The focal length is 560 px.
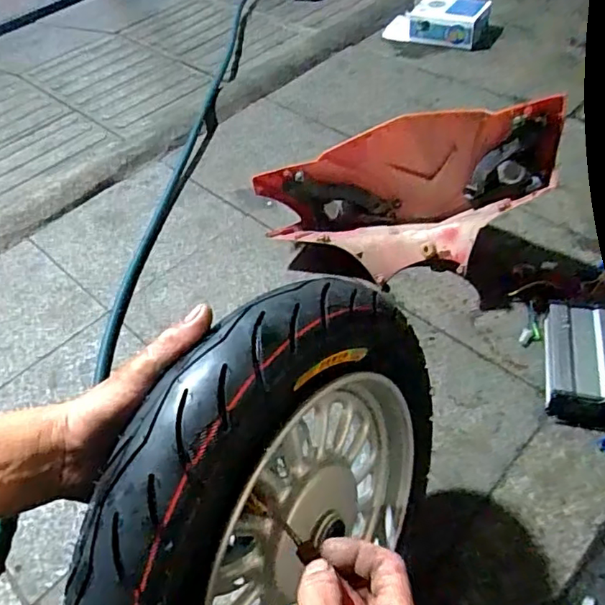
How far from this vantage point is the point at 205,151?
3.711 ft

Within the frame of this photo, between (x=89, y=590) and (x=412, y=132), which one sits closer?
(x=89, y=590)

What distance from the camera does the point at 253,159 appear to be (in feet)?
3.670

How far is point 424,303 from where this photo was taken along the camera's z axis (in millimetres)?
836

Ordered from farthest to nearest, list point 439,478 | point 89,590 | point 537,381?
point 537,381
point 439,478
point 89,590

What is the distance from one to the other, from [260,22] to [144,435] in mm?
1465

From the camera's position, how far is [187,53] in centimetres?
144.7

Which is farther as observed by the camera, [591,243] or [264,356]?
[591,243]

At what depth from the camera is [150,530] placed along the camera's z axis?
30.0cm

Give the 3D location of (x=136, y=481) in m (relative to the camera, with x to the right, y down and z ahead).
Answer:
(-0.090, 0.098, 0.305)

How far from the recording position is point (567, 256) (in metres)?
0.866

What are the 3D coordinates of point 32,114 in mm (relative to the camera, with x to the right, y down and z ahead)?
(-617, -430, 1284)

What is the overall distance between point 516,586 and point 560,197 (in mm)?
618

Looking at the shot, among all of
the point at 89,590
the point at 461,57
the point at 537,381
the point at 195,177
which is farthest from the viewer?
the point at 461,57

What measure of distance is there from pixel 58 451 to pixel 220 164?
33.71 inches

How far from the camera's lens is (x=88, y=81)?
1.366m

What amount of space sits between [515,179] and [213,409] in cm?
61.6

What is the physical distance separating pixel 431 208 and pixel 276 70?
0.584 meters

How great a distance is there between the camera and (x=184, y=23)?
154.3cm

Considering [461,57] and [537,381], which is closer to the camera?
[537,381]

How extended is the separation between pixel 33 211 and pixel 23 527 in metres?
0.578

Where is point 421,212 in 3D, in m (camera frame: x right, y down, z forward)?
(0.196, -0.149, 0.927)

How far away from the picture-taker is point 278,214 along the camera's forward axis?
39.23 inches
